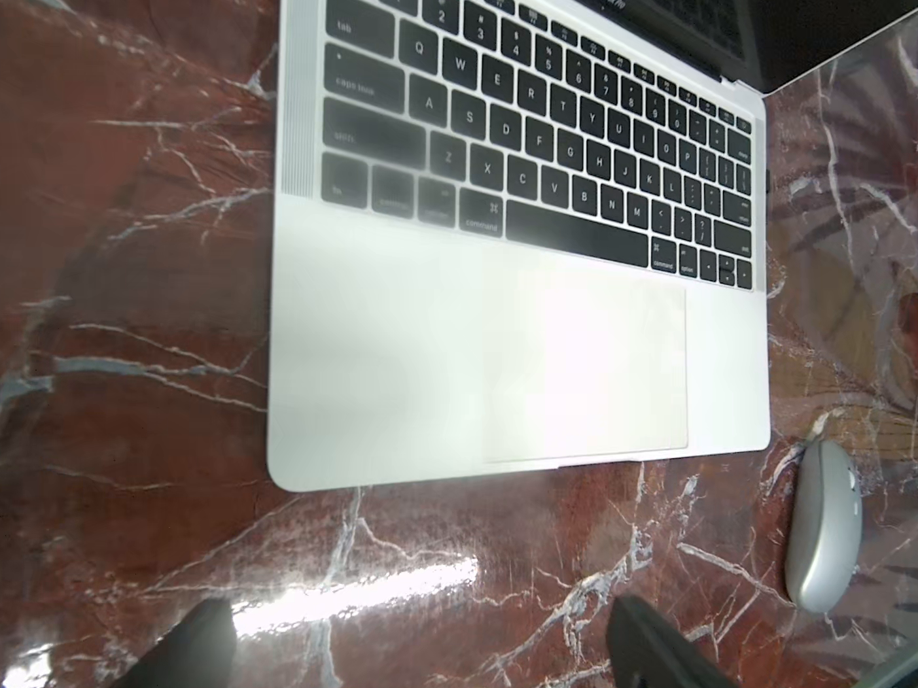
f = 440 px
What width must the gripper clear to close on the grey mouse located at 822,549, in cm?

Around 4.9 cm.

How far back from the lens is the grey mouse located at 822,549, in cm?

Around 29.2 cm.

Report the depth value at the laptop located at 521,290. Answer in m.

Around 0.191 m.

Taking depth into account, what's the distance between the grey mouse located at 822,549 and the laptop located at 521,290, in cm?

Around 28.6 cm.

